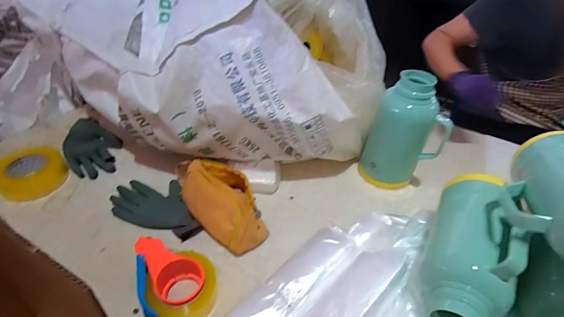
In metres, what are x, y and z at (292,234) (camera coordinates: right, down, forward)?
(0.022, 0.159, 0.672)

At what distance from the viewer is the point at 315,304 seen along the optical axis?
1.646 ft

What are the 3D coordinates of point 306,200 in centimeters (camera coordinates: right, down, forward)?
(5.6, 9.7, 74.7)

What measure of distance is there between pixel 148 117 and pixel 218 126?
14.9 cm

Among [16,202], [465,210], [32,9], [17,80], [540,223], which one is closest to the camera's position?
[540,223]

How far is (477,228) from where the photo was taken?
19.82 inches

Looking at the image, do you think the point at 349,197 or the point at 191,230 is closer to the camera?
the point at 191,230

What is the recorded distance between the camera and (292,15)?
935 mm

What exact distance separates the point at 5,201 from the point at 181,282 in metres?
0.446

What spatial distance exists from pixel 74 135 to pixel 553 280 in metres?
1.002

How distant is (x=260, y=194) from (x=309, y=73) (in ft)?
0.953

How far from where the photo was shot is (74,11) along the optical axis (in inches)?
31.08

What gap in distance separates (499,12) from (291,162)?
844mm

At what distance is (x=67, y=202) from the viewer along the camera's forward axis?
0.697m

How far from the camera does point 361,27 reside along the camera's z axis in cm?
105.9

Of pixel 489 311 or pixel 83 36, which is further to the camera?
pixel 83 36

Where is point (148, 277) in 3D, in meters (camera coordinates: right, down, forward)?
(-0.217, 0.193, 0.523)

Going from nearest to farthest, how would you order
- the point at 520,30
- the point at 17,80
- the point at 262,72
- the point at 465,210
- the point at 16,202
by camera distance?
the point at 465,210
the point at 262,72
the point at 16,202
the point at 17,80
the point at 520,30

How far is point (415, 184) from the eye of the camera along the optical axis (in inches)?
31.38

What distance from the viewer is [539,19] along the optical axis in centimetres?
104.3

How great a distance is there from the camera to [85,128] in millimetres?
822

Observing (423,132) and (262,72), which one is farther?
(423,132)

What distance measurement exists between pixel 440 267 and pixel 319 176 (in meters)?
0.364
